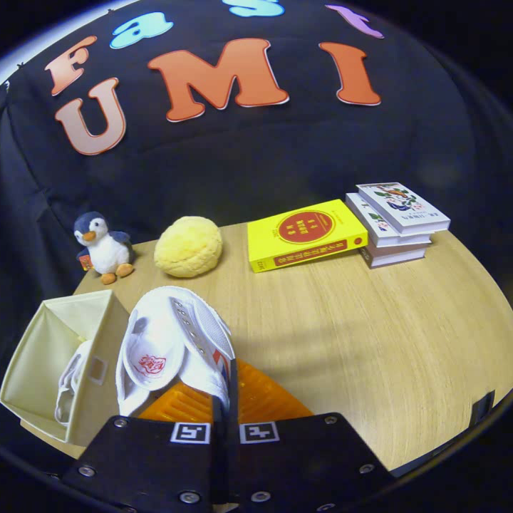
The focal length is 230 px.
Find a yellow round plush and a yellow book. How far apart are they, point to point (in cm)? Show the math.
Yellow round plush: at (190, 244), depth ≈ 49.2 cm
Yellow book: at (307, 234), depth ≈ 48.7 cm
Gap across the image ≈ 25.5 cm
Depth gap = 49.2 - 48.7 = 0.5 cm
Total distance = √(gap across the image² + depth gap²) = √(25.5² + 0.5²) = 25.5 cm
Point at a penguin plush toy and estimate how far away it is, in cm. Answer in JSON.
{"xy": [107, 244], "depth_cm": 58.5}
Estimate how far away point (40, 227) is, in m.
0.756
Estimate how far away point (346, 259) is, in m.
0.461
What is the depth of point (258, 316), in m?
0.409
